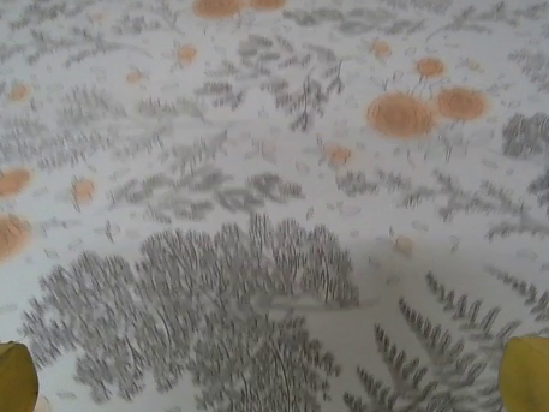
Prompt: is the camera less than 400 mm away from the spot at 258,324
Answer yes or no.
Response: Yes

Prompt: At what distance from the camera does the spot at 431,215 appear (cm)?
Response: It's about 24.8 cm away.

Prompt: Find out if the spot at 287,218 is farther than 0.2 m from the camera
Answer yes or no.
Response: Yes

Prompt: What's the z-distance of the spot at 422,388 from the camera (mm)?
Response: Approximately 198 mm.

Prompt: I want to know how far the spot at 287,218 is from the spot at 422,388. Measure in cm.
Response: Roughly 10.1 cm.

